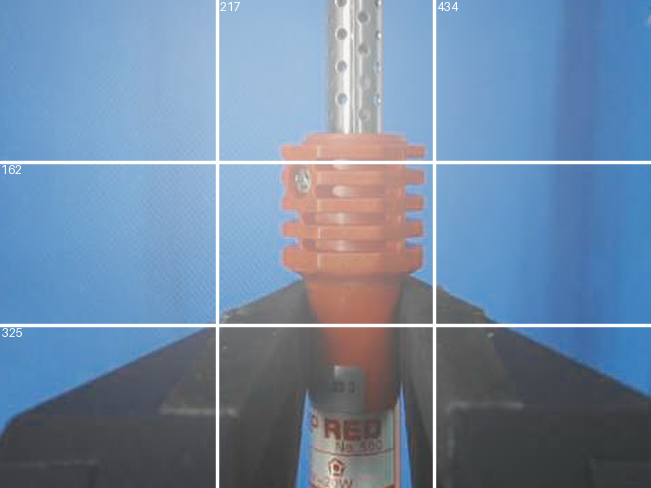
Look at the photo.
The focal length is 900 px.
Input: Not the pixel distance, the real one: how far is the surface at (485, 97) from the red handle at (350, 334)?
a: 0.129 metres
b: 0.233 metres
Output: a: 0.129 metres
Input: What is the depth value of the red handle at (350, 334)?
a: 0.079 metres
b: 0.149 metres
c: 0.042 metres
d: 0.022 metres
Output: b: 0.149 metres
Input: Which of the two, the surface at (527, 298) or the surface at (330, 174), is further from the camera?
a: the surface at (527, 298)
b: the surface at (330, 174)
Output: a: the surface at (527, 298)
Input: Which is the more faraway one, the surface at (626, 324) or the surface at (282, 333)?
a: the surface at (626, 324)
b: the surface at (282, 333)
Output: a: the surface at (626, 324)
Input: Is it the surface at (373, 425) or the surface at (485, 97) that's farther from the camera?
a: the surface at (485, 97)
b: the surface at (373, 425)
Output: a: the surface at (485, 97)
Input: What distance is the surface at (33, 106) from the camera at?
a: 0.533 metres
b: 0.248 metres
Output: b: 0.248 metres
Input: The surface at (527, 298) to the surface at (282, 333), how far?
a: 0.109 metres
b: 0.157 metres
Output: b: 0.157 metres
